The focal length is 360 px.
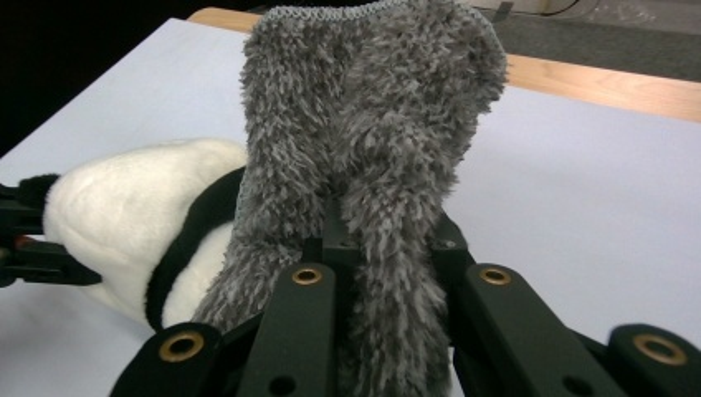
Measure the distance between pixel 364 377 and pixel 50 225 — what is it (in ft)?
0.70

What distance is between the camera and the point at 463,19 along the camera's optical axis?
90 millimetres

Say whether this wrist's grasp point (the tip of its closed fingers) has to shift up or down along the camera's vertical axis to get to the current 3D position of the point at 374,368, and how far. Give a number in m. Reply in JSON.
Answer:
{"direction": "down", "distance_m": 0.027}

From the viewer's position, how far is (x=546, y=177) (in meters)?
0.27

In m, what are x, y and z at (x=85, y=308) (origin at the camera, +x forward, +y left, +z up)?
(0.294, 0.218, -0.091)

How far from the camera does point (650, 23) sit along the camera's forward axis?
125.1cm

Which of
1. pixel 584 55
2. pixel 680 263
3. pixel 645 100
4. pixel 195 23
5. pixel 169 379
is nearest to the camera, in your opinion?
pixel 169 379

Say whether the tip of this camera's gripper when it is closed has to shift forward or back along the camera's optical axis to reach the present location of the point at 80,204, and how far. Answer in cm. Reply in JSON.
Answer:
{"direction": "forward", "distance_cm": 7.3}

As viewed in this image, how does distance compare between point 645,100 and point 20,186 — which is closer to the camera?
point 20,186

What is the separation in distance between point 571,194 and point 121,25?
2.305 ft

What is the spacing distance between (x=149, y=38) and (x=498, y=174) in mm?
512

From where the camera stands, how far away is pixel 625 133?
0.911ft

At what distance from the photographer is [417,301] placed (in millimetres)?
72

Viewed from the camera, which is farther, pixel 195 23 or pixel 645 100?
pixel 195 23

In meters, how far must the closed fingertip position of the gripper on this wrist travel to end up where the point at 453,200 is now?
0.18

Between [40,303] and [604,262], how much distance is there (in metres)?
0.44

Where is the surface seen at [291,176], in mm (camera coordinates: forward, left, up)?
(96, 15, 6)

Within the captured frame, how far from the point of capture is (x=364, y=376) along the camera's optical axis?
72 mm

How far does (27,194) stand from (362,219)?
0.25 metres

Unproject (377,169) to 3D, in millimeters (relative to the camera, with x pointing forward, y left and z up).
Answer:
(86, -7, 7)

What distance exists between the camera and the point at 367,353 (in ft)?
0.24

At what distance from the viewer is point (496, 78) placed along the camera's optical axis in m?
0.10

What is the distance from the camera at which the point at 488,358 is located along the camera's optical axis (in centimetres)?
6.3

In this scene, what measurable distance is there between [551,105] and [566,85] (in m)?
0.06

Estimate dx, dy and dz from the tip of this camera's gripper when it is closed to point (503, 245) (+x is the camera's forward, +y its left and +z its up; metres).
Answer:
(0.137, -0.098, -0.027)

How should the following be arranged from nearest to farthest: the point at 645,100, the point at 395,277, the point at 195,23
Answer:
the point at 395,277
the point at 645,100
the point at 195,23
